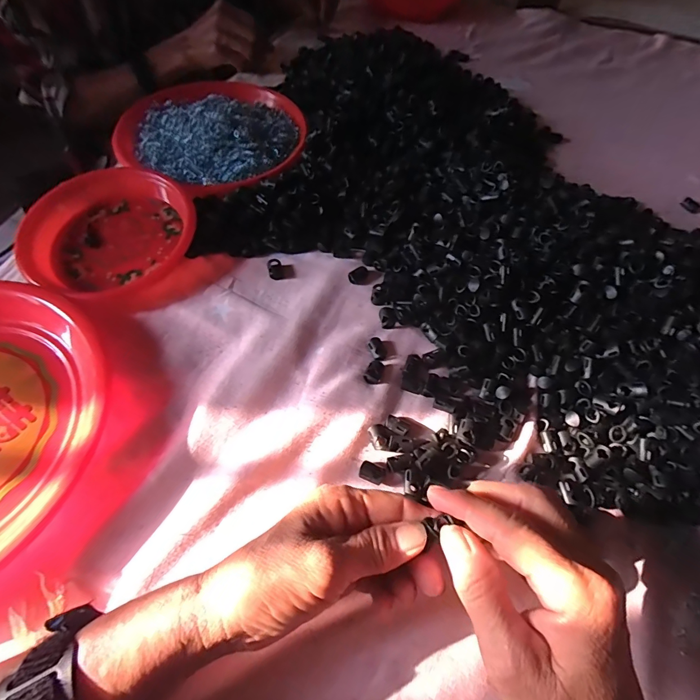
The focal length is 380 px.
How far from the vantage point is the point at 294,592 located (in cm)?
18.7

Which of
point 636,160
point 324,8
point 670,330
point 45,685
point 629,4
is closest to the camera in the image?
point 45,685

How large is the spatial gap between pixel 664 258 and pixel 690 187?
0.258 m

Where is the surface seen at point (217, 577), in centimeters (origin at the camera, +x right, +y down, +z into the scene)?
(-6.8, 11.7, 19.5)

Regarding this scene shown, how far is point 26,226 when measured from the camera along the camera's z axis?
361 mm

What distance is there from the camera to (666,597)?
263mm

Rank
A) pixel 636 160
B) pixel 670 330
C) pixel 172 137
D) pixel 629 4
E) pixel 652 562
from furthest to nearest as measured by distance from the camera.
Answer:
pixel 629 4 → pixel 636 160 → pixel 172 137 → pixel 670 330 → pixel 652 562

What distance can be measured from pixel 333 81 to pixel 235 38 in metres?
0.166

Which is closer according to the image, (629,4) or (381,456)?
(381,456)

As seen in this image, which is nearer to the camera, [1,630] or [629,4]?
[1,630]

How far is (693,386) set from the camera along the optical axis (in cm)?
29.1

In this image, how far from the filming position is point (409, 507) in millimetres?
230

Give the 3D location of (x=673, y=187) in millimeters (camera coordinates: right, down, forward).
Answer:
(418, -210, 488)

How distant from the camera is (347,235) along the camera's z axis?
39.9 cm

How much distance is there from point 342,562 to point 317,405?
0.132m

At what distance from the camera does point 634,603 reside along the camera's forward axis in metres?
0.263

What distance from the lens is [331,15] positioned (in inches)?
25.51

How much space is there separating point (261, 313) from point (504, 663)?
30.0cm

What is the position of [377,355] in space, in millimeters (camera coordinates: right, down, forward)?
(25, 5, 341)

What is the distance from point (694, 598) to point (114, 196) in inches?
24.15

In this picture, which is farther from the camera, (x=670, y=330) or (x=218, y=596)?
(x=670, y=330)

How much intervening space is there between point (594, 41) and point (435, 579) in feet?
2.981

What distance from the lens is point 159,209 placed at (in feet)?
1.331
